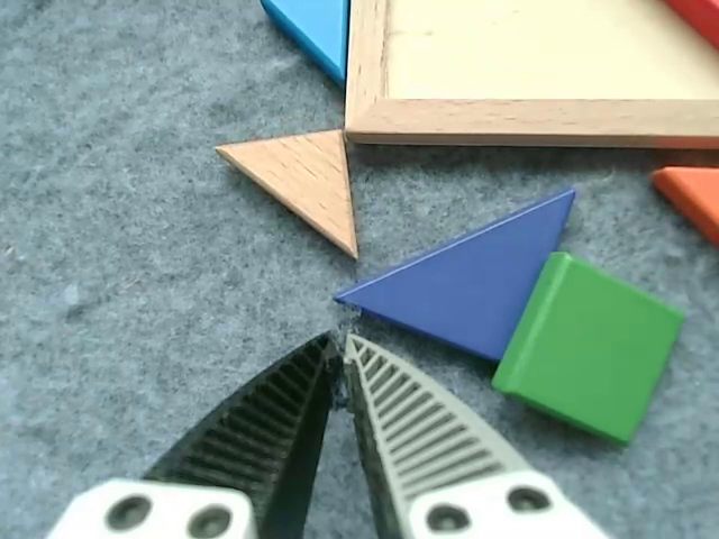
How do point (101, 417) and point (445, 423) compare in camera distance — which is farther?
point (101, 417)

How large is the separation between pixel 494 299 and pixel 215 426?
7.1 cm

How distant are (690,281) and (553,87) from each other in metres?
0.061

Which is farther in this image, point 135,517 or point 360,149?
point 360,149

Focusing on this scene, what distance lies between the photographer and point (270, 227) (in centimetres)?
14.1

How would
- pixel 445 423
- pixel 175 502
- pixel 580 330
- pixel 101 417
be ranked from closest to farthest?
pixel 175 502 < pixel 445 423 < pixel 580 330 < pixel 101 417

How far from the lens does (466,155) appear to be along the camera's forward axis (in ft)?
0.452

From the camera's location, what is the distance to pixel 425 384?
104mm

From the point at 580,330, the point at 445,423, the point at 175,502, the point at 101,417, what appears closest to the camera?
the point at 175,502

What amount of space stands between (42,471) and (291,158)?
11.0 cm

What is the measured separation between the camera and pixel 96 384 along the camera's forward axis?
0.464ft

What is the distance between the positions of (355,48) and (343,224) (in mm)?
46

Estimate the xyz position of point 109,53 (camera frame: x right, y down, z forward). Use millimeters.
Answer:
(-73, -64, 149)

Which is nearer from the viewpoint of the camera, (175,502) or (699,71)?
(175,502)

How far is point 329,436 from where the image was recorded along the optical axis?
5.34 inches

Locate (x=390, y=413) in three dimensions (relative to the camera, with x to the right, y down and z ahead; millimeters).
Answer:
(6, 27, 97)

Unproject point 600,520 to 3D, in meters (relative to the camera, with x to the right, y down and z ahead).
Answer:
(0.060, 0.063, 0.127)

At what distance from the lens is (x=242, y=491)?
3.15 inches

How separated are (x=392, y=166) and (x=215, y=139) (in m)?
0.051

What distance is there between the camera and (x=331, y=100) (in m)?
0.142

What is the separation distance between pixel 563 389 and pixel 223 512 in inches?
3.18

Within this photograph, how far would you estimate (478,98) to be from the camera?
130 mm

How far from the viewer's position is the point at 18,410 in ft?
0.468
